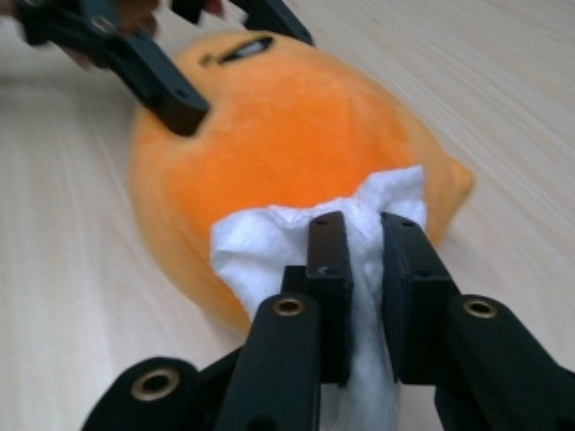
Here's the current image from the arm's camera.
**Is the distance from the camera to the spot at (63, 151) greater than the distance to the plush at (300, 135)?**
Yes.

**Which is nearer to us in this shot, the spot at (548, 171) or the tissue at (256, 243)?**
The tissue at (256, 243).

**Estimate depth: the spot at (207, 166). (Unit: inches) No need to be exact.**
About 5 inches.

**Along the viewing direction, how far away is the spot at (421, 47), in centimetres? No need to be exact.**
About 34 centimetres.

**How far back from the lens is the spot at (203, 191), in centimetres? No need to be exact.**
About 11 centimetres.

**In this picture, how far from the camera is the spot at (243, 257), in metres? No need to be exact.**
About 0.09 metres.

